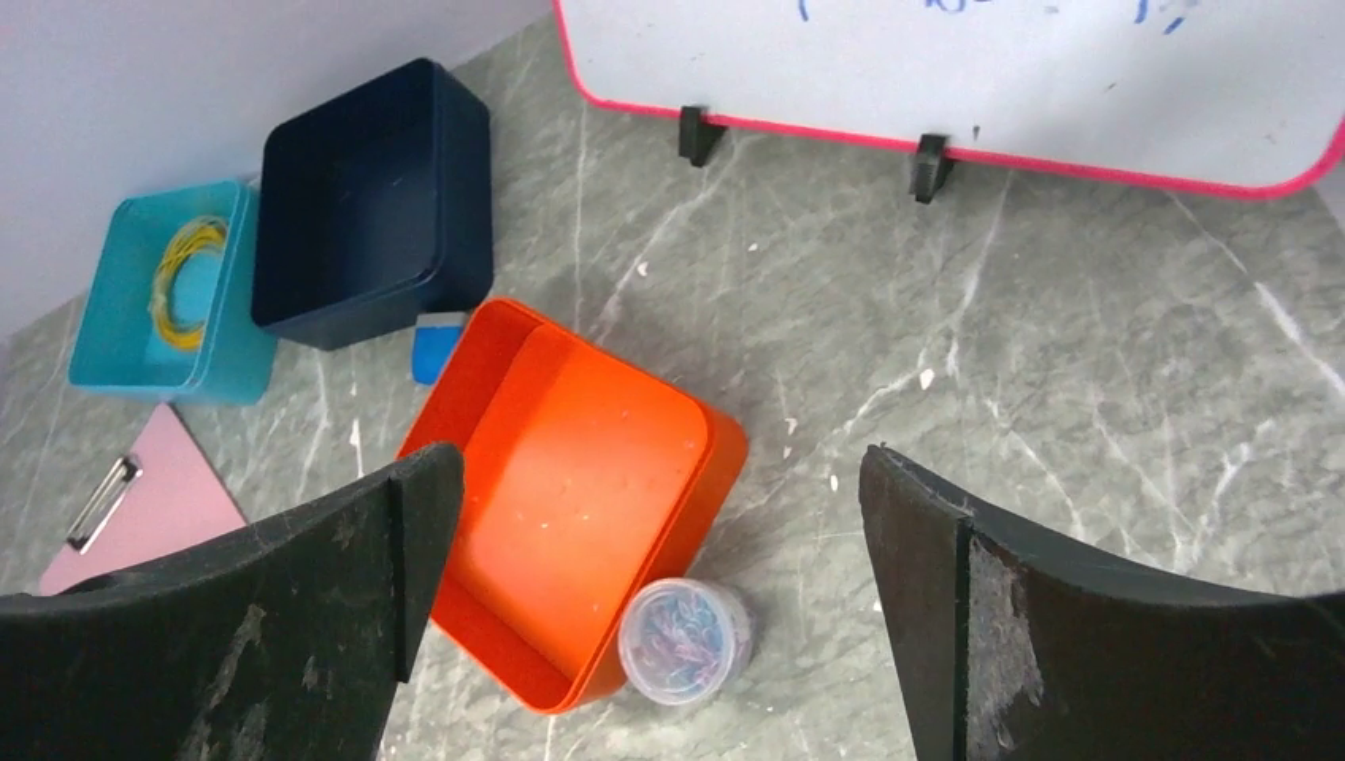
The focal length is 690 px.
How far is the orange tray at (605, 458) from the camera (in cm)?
40.8
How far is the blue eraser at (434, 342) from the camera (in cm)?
49.2
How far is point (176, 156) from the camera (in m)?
0.606
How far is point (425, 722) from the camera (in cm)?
44.4
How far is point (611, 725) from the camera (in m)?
0.395
